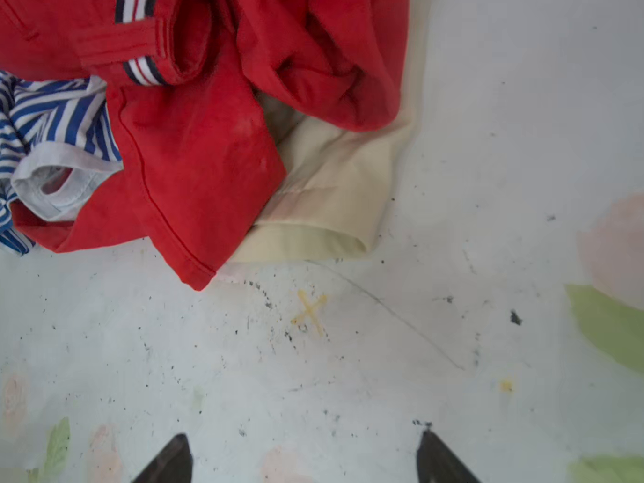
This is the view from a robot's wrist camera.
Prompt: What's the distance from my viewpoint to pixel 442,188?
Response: roughly 159 mm

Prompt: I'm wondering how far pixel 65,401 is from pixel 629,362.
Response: roughly 361 mm

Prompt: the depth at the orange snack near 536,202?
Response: not in this picture

